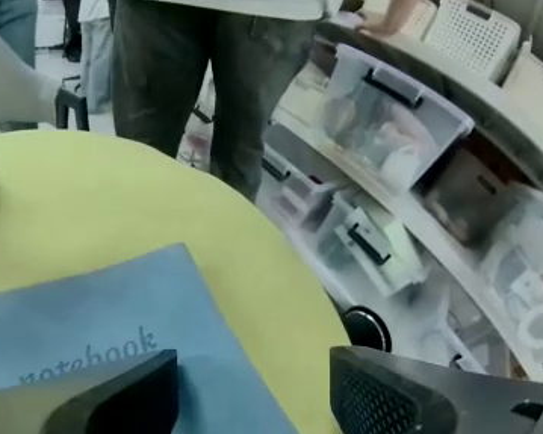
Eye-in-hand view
- Which object, point (x=194, y=148) or the yellow table at (x=93, y=203), has more distance to the camera?
= point (x=194, y=148)
- Tell me the distance between the camera and point (x=345, y=179). (Unit: m) Number only.
= 0.870
- What distance is point (x=265, y=85) from the camera at (m)? Number only.
= 0.436
- What depth does the camera see point (x=307, y=322) at (m)? Number only.
= 0.162
- Estimate the distance from the camera to point (x=338, y=47). (Unit: m) Number only.
= 0.599
- In this picture, how far from the camera is point (x=58, y=359) (m)? Number only.
= 0.077
- distance camera point (x=362, y=156)
(Unit: m) Number only.
= 0.724
